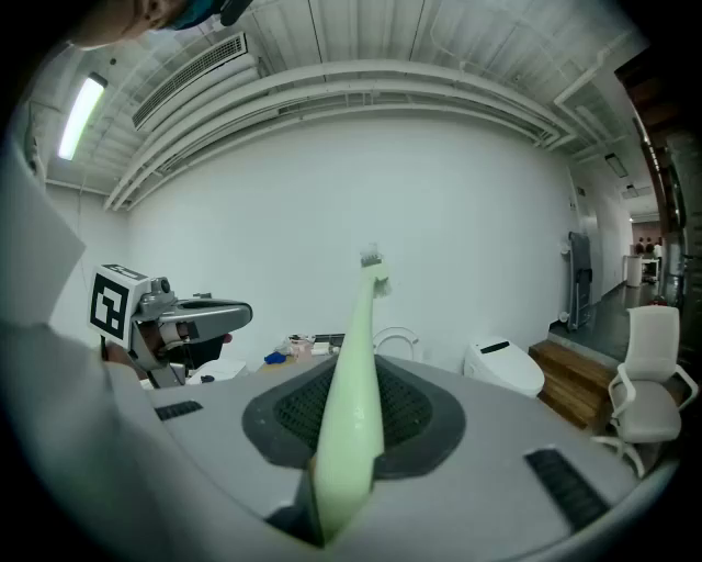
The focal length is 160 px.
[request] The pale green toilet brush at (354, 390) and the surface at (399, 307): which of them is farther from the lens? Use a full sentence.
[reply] Between the pale green toilet brush at (354, 390) and the surface at (399, 307), the greater distance from the camera belongs to the surface at (399, 307).
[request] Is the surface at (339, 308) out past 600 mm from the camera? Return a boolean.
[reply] True
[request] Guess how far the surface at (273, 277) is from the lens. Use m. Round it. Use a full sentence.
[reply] The distance between the lens and the surface at (273, 277) is 1.26 m.
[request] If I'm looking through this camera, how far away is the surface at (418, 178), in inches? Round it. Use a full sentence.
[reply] In camera coordinates, the surface at (418, 178) has a depth of 46 in.
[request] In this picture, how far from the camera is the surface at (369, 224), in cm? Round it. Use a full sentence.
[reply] In this image, the depth of the surface at (369, 224) is roughly 121 cm.
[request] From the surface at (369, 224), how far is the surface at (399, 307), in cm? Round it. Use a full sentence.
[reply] The Euclidean distance from the surface at (369, 224) to the surface at (399, 307) measures 68 cm.
